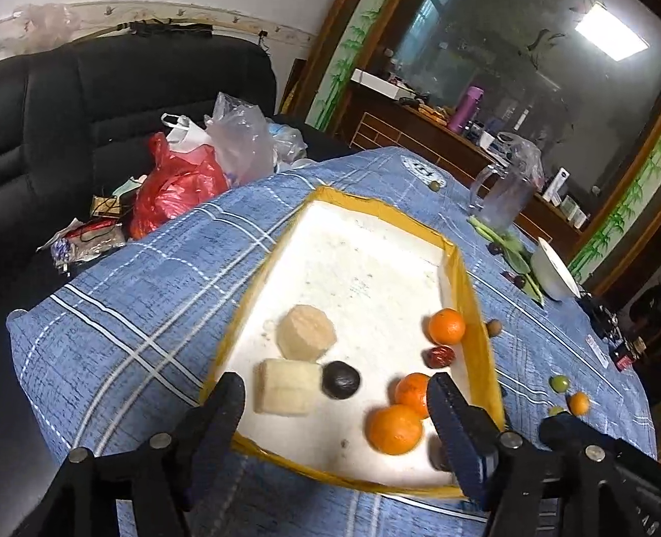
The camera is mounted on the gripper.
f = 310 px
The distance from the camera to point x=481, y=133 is 44.7 in.
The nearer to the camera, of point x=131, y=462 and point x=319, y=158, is point x=131, y=462.
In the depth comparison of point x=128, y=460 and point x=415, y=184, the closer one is point x=128, y=460.
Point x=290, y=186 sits 14.8 in from the camera.
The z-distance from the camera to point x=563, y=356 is 14.7 in.
